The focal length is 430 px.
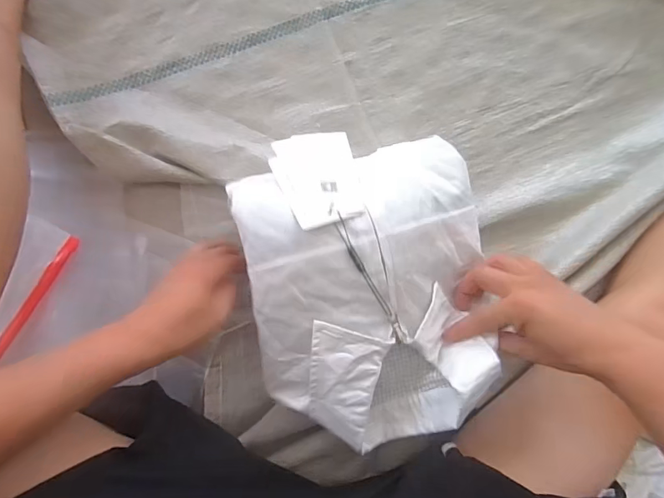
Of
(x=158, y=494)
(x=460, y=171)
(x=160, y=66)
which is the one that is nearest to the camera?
(x=158, y=494)

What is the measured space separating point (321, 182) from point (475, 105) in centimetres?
28.0

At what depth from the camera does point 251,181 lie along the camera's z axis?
0.45m

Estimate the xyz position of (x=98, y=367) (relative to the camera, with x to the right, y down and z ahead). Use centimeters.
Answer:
(-19.1, 9.7, 35.4)

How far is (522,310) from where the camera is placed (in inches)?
16.41

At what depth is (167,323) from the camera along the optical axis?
15.64 inches

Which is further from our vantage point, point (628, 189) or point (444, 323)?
point (628, 189)

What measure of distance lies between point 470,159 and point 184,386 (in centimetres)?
48.1

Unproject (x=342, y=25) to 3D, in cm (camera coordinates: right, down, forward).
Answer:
(1.3, -28.8, 56.0)

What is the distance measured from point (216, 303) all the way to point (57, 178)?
26.9 centimetres

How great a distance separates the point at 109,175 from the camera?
524 millimetres

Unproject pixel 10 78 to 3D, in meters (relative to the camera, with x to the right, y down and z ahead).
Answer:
(-0.329, -0.174, 0.442)

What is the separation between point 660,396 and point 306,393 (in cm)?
31.1

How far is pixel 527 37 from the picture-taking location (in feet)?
1.95

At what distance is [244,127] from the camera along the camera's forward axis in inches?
21.56

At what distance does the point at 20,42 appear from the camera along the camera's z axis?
478mm

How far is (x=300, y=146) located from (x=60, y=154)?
286mm

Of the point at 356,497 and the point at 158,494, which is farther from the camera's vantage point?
the point at 356,497

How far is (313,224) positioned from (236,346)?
0.23 meters

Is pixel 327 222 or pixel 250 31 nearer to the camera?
pixel 327 222

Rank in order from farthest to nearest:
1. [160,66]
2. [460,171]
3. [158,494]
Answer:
[160,66] > [460,171] > [158,494]

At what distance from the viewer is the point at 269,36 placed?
555mm

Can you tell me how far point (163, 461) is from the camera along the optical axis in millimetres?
416
